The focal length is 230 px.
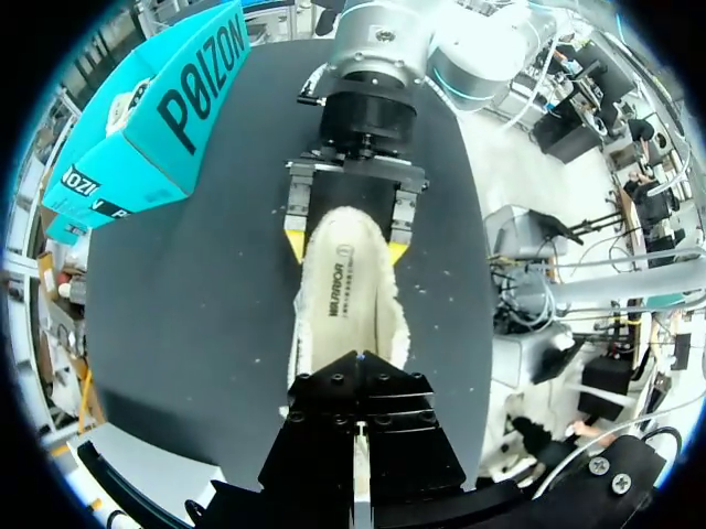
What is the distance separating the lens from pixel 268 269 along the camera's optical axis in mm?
240

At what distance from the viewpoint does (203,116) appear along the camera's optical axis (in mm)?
214

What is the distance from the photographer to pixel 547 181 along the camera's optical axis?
138.7cm

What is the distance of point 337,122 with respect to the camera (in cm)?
12.8

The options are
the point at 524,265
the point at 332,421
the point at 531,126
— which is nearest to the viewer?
the point at 332,421

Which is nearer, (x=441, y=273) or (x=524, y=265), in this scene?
(x=441, y=273)

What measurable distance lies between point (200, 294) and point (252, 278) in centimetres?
7.0

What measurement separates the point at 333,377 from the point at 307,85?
240 mm

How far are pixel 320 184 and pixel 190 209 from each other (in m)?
0.172

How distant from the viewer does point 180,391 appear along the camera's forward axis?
7.73 inches

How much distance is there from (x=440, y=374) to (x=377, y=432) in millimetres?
228

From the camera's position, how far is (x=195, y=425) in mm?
192

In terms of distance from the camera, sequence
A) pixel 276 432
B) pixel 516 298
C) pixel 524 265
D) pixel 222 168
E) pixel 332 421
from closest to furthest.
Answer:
pixel 332 421 < pixel 276 432 < pixel 222 168 < pixel 524 265 < pixel 516 298

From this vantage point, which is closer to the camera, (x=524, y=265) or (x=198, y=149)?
(x=198, y=149)

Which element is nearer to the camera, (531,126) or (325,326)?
(325,326)

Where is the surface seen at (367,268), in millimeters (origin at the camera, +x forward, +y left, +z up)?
(222, -8, 2)

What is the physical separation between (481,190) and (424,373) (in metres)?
1.303

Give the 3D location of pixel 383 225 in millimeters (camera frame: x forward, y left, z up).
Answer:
(268, -28, 53)

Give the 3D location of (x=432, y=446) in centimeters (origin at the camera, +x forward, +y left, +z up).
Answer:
(5.3, -2.2, -5.4)

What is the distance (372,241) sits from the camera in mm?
216

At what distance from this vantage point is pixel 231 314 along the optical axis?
226 millimetres

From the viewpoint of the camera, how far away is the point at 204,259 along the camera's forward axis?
0.228m

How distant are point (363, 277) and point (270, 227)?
11.9cm
